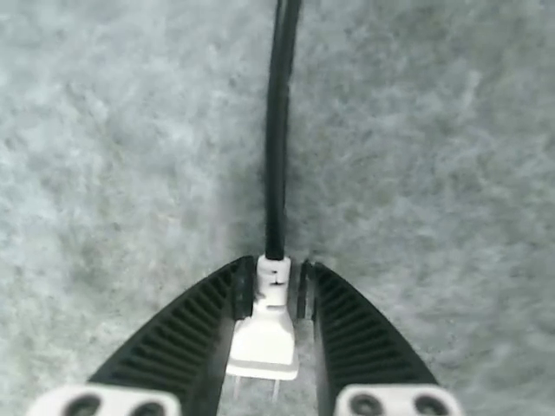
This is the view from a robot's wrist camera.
Seen from the camera, the point at (277,31) lies at a depth of 10 cm.
Seen from the camera, the point at (162,390) lies at a depth of 8 cm.
Seen from the camera, the point at (197,22) lies at a depth of 10 cm.
